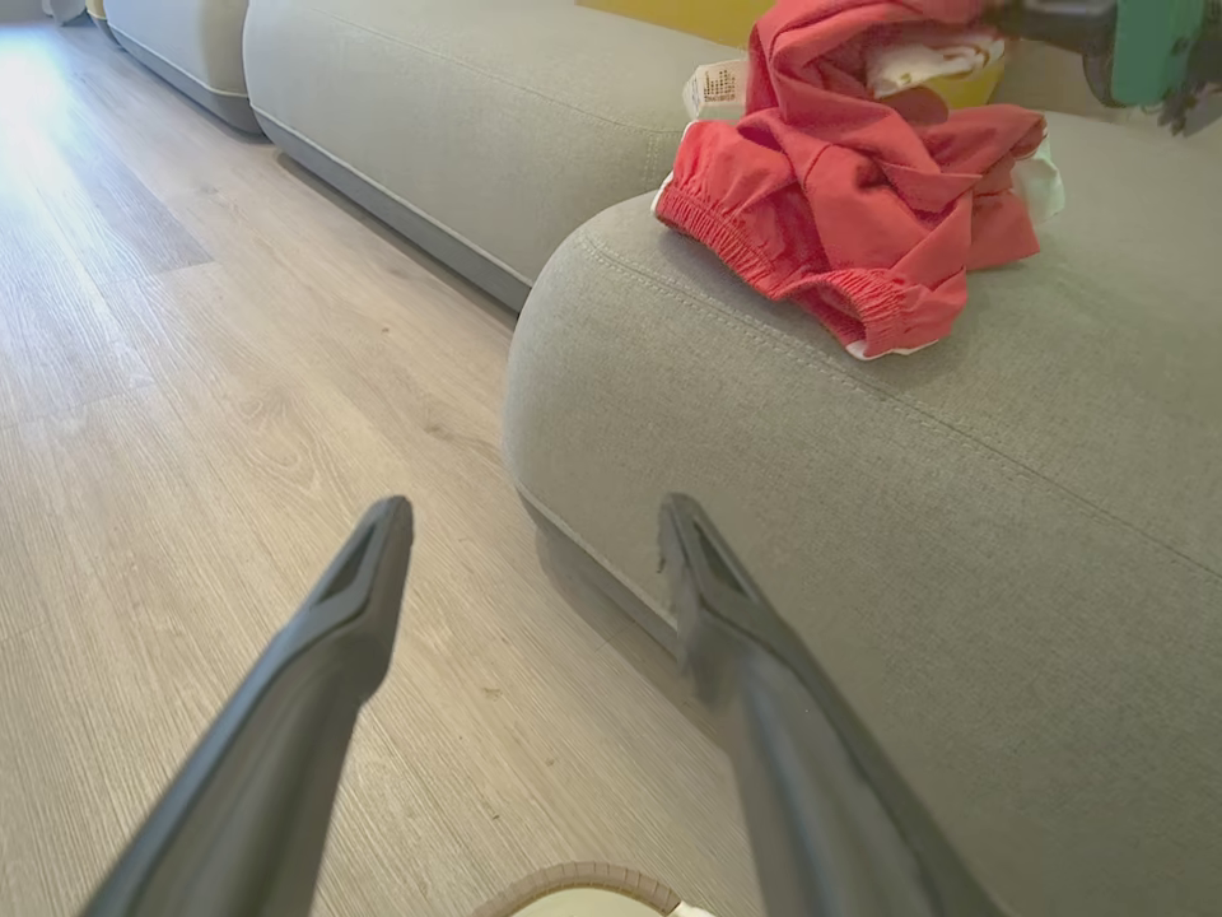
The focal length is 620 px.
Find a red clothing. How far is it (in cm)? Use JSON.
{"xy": [861, 191], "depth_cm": 31.2}
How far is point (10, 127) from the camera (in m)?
1.444
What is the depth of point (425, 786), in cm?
46.5
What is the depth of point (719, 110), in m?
0.389
